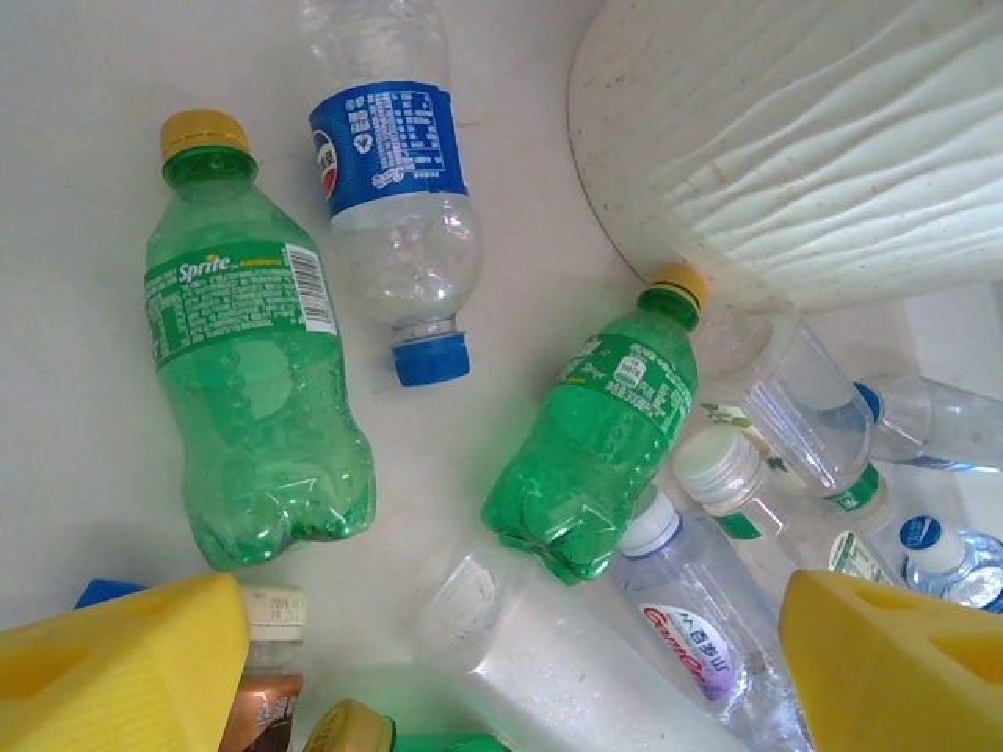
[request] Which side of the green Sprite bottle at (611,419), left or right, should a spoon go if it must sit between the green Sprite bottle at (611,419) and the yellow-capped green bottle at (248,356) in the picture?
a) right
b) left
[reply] b
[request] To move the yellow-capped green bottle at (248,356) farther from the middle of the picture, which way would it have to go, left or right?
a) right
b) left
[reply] b
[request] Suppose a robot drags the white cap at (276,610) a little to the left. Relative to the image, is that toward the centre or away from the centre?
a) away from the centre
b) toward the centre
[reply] a
